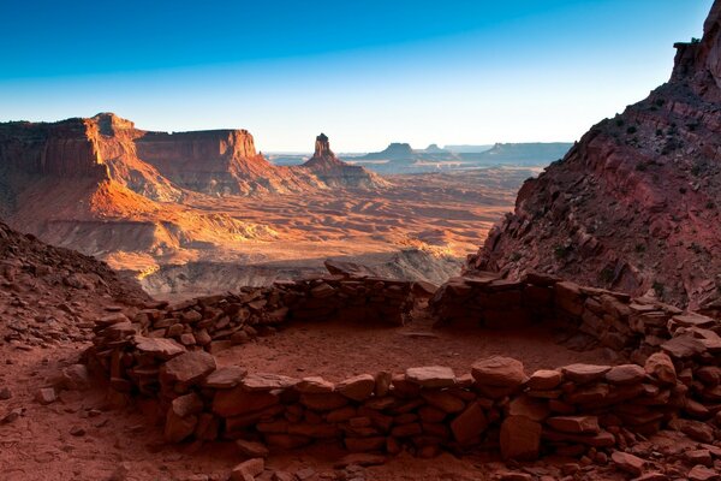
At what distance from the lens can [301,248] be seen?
67500 millimetres

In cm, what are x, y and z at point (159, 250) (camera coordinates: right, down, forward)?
(-2498, 127, 6241)

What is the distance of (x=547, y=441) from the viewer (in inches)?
237

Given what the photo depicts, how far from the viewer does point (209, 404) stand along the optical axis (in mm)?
6672

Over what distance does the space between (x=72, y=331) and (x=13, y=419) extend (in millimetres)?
4104

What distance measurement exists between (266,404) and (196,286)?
46.4 m

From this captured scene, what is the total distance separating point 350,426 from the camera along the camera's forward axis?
6.27m

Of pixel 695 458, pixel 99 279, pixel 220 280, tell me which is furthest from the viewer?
pixel 220 280

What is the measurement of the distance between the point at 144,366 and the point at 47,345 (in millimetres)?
3737

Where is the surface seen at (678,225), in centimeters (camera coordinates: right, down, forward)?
(1492, -71, 2361)

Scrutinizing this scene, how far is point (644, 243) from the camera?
23.9m

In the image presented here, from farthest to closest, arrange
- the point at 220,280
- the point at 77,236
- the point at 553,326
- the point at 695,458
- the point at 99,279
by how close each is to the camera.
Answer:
the point at 77,236, the point at 220,280, the point at 99,279, the point at 553,326, the point at 695,458

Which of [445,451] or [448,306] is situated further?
[448,306]

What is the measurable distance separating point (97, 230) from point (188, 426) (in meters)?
66.9

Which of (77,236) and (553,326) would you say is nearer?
(553,326)

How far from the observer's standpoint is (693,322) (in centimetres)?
841

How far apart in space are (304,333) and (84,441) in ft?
17.6

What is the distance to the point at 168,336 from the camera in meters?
9.56

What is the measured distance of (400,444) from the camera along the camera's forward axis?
6.26 metres

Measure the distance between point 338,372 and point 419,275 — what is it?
4724 cm

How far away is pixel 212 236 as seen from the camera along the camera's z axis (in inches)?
2761

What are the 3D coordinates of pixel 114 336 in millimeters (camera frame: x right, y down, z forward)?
(-3990, 1551, 8164)

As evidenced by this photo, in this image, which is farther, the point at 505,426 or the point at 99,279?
the point at 99,279
